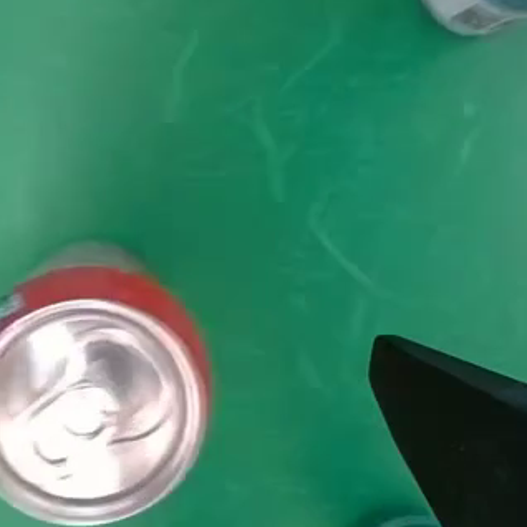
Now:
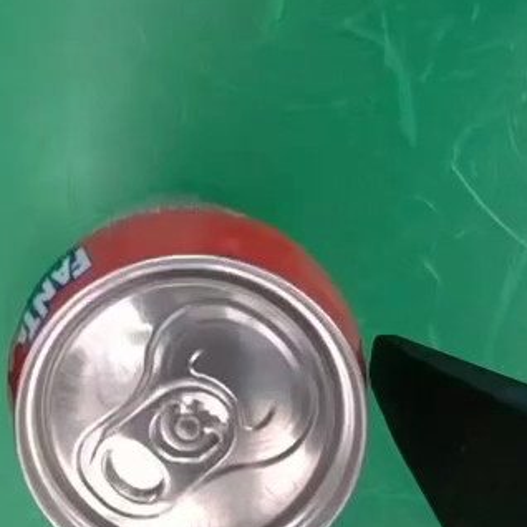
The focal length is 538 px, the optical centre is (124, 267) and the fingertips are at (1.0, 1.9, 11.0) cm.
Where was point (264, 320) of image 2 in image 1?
[141, 344]
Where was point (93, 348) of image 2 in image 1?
[23, 361]
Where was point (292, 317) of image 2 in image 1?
[160, 343]
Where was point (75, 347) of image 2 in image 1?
[9, 361]
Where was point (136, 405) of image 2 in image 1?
[50, 401]
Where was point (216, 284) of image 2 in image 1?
[111, 318]
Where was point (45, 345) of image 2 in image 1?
out of view
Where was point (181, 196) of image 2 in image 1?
[101, 243]
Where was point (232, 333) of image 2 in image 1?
[119, 351]
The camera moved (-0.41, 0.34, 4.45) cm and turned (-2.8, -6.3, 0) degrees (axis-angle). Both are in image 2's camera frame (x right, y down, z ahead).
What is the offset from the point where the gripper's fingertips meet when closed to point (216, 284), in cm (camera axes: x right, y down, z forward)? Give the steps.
Match in image 1: (111, 318)
Lens distortion: small
Corrected for the turn = (111, 318) rotated by (2.8, 6.3, 0) degrees = (170, 292)
Disparity in x = 170 - 216 = -46 px
Pixels from centre = 170 - 124 = 46 px
Depth = (focal length · move right - pixels from centre · move ahead) / disparity = (538 · (-0.41) - 46 · 4.45) / (-46) = (-220.58 - 204.7) / (-46) = -425.28 / (-46) = 9.2 cm
Right of the camera = (x - centre x) · depth / focal length = (216 - 124) · 9.2 / 538 = 1.6 cm
Down from the camera = (y - centre y) · depth / focal length = (284 - 267) · 9.2 / 538 = 0.3 cm
Offset = (right, down, depth) - fingertips = (1.6, 0.3, 9.2) - (1.0, 1.9, 11.0) = (0.6, -1.6, -1.8) cm
Between the fingers? no
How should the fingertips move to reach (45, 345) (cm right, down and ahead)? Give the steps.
Match in image 1: out of view, so can't triangulate
Estimated depth ≈ 10.5 cm
Right of the camera = (x - centre x) · depth / focal length = (45 - 124) · 10.5 / 538 = -1.5 cm
Down from the camera = (y - centre y) · depth / focal length = (345 - 267) · 10.5 / 538 = 1.5 cm
Offset = (right, down, depth) - fingertips = (-1.5, 1.5, 10.5) - (1.0, 1.9, 11.0) = (-2.5, -0.4, -0.5) cm
Between the fingers? maybe
